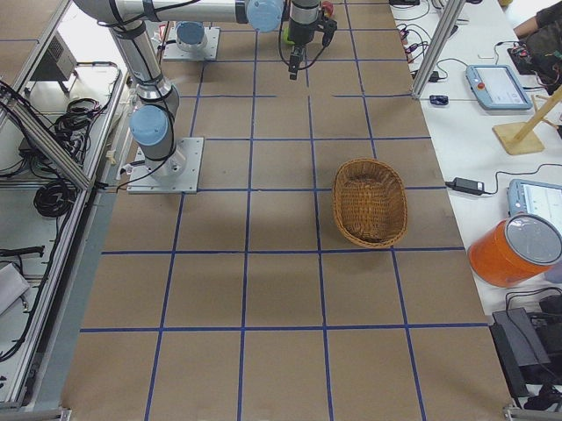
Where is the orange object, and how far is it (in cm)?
(517, 249), 92.0 cm
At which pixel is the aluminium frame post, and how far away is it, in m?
(448, 21), 1.108 m
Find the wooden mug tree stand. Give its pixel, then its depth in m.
(518, 139), 1.367 m
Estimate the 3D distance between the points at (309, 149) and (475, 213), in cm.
67.0
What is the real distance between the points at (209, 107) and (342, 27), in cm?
84.9
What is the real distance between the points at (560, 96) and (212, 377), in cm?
150.6
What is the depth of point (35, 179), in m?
1.983
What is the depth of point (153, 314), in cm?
96.7
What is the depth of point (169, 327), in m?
0.950
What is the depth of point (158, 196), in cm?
117.2
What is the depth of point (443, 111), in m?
1.474
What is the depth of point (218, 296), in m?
0.993
